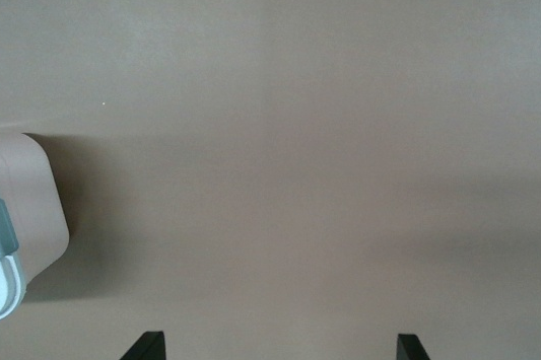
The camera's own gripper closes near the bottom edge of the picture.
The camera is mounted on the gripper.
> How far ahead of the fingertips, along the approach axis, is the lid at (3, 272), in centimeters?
27.6cm
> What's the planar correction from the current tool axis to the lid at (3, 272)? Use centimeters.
Left 33.7cm / down 5.4cm
